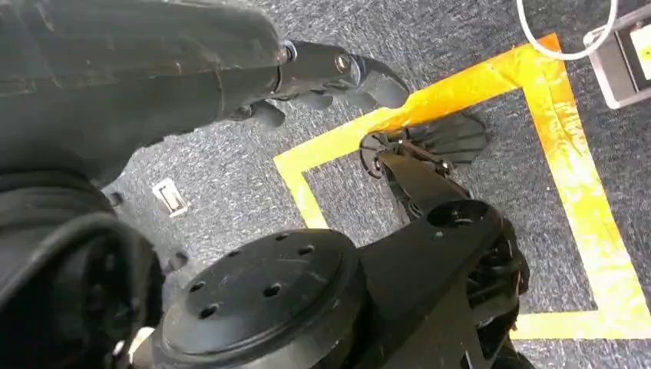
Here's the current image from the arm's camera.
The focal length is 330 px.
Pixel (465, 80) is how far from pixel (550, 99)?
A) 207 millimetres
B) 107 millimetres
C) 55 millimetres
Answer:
B)
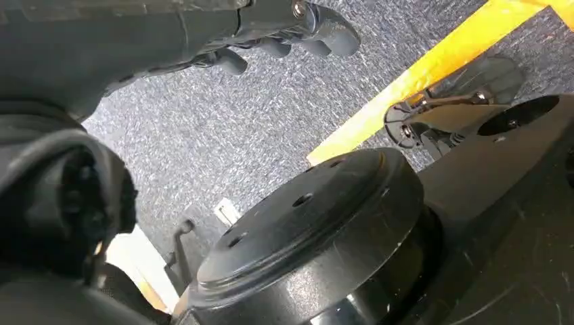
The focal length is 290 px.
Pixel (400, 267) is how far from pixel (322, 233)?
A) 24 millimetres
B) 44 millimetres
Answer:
A)
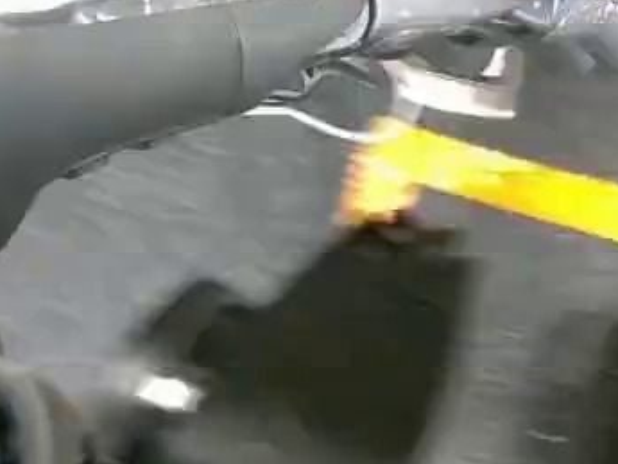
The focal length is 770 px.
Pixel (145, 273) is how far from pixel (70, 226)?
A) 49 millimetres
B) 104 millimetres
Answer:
B)
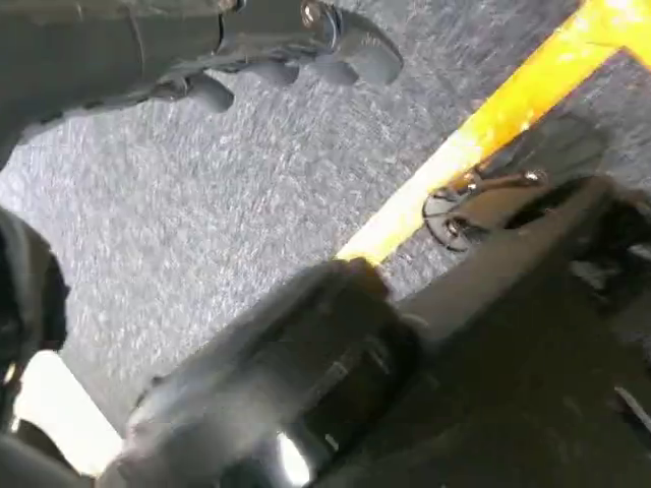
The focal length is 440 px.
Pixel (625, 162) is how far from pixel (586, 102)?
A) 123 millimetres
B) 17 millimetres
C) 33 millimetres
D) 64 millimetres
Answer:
D)
